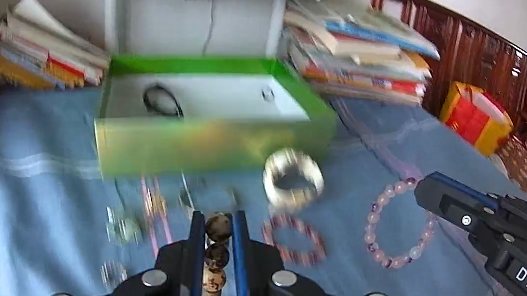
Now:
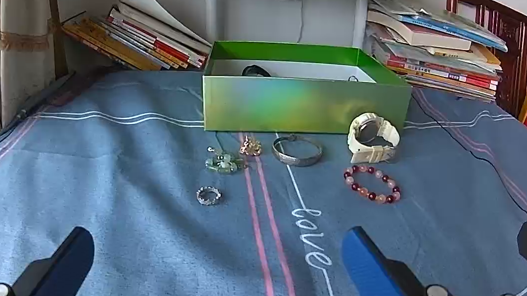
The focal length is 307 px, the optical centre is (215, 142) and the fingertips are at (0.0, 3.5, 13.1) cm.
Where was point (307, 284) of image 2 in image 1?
out of view
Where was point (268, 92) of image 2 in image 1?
[173, 135]
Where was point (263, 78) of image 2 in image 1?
[166, 120]
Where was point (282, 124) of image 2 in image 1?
[189, 163]
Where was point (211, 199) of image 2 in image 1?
[115, 277]
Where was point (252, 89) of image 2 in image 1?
[155, 134]
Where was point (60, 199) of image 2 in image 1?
out of view
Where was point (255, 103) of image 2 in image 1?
[158, 147]
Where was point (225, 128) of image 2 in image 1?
[125, 172]
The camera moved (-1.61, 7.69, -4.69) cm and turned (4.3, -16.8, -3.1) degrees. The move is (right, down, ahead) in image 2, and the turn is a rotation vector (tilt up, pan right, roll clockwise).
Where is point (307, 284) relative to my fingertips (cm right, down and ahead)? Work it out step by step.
In image 1: out of view, so can't triangulate
Depth by eye ≈ 19.3 cm
Right of the camera ≈ 6.5 cm
Down from the camera ≈ 10.1 cm
From the fingertips = (right, down, depth) - fingertips = (6.5, 10.1, 19.3) - (0.0, 3.5, 13.1) = (6.5, 6.6, 6.2) cm
Between the fingers? no
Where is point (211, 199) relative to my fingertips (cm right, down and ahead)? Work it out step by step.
In image 1: (115, 277)
Lens distortion: too large to triangulate
Depth by eye ≈ 27.9 cm
Right of the camera = (x - centre x) · depth / focal length = (211 - 215) · 27.9 / 307 = -0.4 cm
Down from the camera = (y - centre y) · depth / focal length = (199 - 142) · 27.9 / 307 = 5.2 cm
From the fingertips = (right, down, depth) - fingertips = (-0.4, 5.2, 27.9) - (0.0, 3.5, 13.1) = (-0.4, 1.7, 14.8) cm
Between the fingers? no
